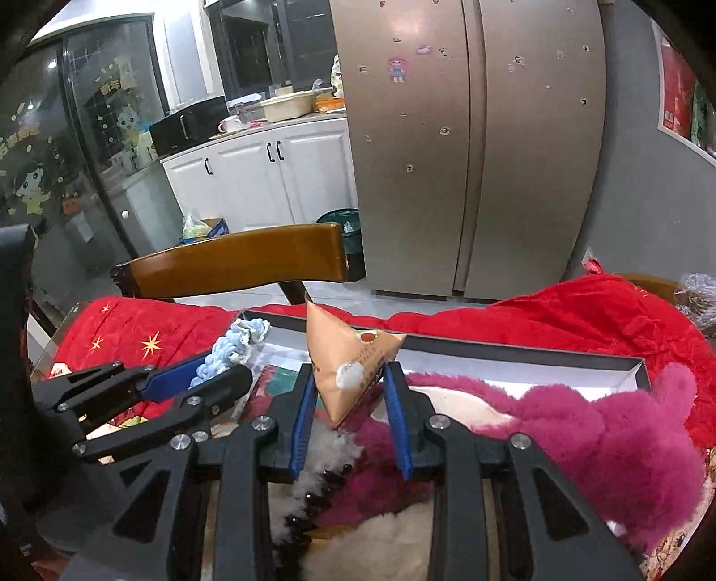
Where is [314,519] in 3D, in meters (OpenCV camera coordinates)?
(-0.013, 0.080, 0.075)

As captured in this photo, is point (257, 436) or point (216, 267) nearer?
point (257, 436)

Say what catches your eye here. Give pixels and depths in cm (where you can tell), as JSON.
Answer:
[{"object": "hair band", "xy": [233, 349]}, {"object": "tan triangular snack pouch", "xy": [349, 362], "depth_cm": 10.6}]

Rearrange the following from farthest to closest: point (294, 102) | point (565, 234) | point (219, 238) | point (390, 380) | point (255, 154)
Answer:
point (255, 154) → point (294, 102) → point (565, 234) → point (219, 238) → point (390, 380)

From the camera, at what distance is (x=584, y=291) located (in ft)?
0.580

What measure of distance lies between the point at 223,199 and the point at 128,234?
0.695 m

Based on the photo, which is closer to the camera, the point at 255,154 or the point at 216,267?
the point at 216,267

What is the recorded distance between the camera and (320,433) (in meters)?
0.096

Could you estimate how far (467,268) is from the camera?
3.488 ft

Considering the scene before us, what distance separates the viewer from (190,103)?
117.5 cm

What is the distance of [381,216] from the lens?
0.986 metres

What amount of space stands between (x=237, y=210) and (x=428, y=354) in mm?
1684

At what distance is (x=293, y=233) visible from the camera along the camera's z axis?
0.329 meters

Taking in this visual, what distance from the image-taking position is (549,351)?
134mm

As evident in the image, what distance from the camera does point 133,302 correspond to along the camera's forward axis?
29.4 centimetres

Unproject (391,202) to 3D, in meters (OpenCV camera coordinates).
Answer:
(0.145, -0.343, 0.933)

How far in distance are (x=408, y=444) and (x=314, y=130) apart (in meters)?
1.383

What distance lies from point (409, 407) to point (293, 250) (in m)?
0.288
